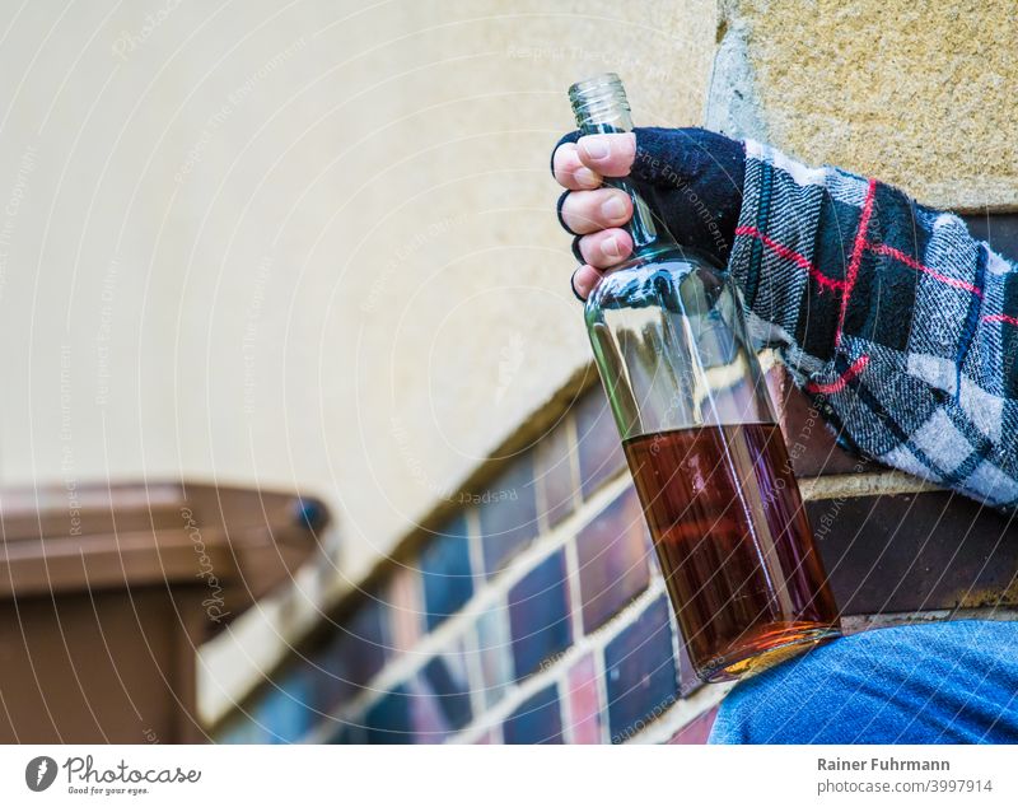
will need to grip the glass bottle, how wide is it
Answer in a sentence. Answer: I'd estimate 7.2 centimetres.
need width of the dark blue knit glove
Tell me briefly. Answer: About 9.2 centimetres, judging by the image.
How much is the distance from the dark blue knit glove at column 687, row 183 to the glass bottle at column 701, row 439? Answer in a sentence. Answer: That's roughly 12.8 centimetres.
